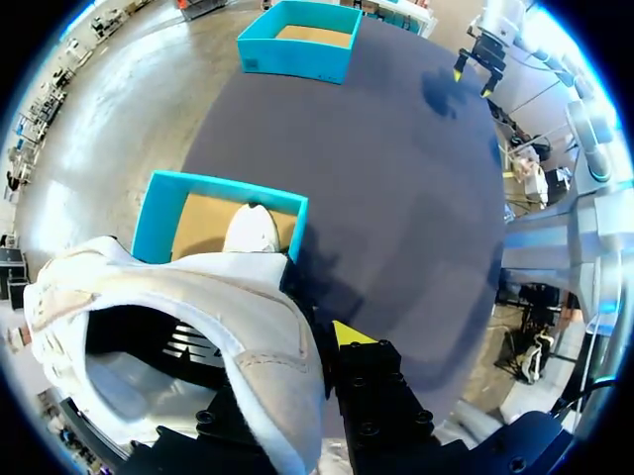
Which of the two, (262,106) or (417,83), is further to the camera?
(417,83)

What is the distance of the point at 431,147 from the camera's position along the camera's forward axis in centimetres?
48.0

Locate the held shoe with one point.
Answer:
(197, 317)

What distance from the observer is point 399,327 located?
443 millimetres

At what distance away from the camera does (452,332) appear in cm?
45.4

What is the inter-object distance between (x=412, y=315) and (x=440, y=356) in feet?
0.609

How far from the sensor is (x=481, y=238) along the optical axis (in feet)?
1.566

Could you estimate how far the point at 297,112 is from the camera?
45.7cm

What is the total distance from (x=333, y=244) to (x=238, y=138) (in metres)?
0.346

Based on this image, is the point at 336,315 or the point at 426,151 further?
the point at 426,151

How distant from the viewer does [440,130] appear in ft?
1.603

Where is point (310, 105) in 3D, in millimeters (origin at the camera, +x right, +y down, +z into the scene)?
(-13, -356, 461)

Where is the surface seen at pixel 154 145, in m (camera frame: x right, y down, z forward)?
(-0.471, -0.282, 0.427)

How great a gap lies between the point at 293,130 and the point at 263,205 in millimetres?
213

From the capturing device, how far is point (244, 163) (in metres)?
0.440

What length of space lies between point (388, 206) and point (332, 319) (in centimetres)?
28.4

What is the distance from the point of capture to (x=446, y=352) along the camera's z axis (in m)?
0.449

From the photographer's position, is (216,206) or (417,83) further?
(417,83)
